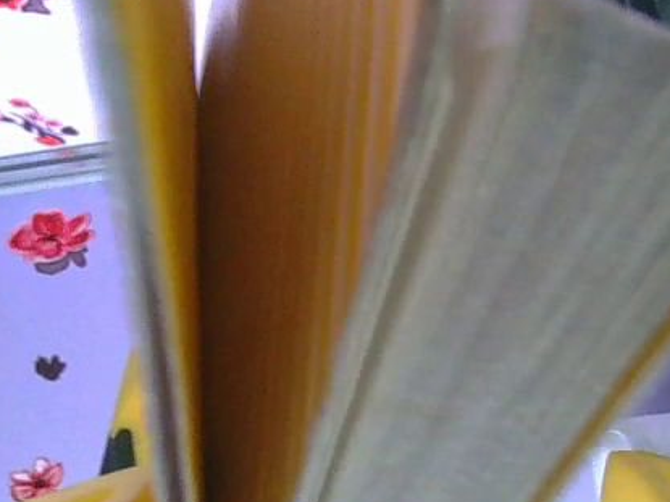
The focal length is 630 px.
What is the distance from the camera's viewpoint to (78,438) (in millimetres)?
764

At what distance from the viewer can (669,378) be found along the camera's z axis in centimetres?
61.0

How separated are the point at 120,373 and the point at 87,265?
14.4cm

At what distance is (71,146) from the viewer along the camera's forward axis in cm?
82.0

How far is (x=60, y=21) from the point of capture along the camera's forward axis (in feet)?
1.94

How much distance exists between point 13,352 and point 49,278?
3.93 inches

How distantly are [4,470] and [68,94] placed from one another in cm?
45.1

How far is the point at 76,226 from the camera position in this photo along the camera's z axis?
820 millimetres

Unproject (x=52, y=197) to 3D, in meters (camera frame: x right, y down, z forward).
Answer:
(-0.364, -0.069, 0.836)

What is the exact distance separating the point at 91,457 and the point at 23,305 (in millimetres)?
215

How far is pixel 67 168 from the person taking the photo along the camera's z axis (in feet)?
2.73

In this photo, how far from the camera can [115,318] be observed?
0.79 m

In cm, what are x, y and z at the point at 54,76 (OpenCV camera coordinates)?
(-29.4, -18.3, 67.4)

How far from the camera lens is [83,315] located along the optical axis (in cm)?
79.4

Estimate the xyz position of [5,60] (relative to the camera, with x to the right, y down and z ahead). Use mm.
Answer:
(-328, -191, 644)

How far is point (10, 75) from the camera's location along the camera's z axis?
2.195 ft
